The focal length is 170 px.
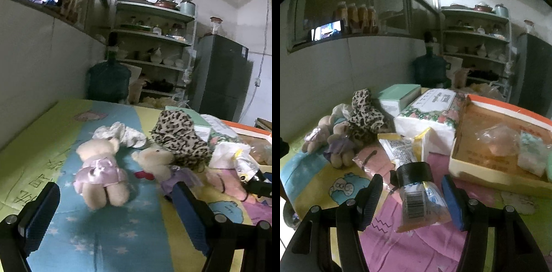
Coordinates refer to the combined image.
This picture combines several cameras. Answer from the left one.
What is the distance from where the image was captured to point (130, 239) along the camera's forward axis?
0.462 ft

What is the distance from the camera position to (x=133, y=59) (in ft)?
6.29

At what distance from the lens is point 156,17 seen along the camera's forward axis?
6.196 feet

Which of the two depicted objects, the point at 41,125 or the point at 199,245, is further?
the point at 41,125

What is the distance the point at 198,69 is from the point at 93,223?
229.6cm

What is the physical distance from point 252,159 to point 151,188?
0.18 metres

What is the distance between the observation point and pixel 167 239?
14.5 centimetres

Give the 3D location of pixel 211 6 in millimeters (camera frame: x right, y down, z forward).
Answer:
(1210, -1941, 1832)

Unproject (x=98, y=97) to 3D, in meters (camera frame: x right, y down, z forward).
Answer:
(-0.234, -0.240, 1.031)

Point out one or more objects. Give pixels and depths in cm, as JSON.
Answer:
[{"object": "white crumpled cloth", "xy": [119, 136], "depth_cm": 24.5}, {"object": "lilac satin skirt", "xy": [100, 174], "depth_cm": 17.4}, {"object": "leopard-print cloth", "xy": [179, 138], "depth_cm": 24.1}]

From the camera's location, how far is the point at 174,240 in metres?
0.14

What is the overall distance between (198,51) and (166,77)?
617 mm

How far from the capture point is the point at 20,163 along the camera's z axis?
202 millimetres

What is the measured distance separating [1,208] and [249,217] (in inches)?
12.20

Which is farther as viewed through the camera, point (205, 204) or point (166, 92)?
point (166, 92)

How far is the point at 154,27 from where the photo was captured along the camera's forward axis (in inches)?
76.01

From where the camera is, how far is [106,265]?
11.1 centimetres

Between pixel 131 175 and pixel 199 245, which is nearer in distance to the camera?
pixel 199 245
